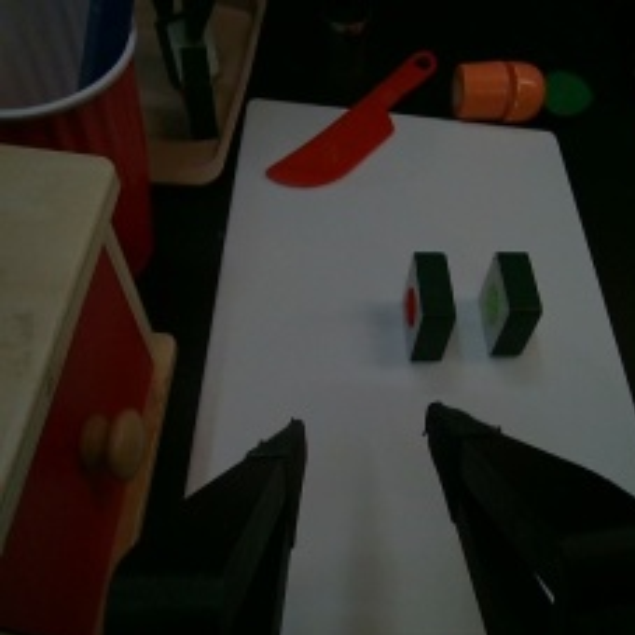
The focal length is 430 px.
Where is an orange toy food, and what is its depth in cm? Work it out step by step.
Pixel: (504, 93)
Endpoints: (454, 92), (544, 92)
Size in the image = 544 - 454 = 90 px
Real size ≈ 7.4 cm
Depth = focal length * real size / size in the image = 430 * 7.4 / 90 = 35.4 cm
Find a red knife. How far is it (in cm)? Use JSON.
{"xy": [351, 127], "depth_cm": 34.1}
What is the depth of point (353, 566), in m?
0.214
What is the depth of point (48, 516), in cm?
15.4
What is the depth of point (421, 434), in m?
0.246
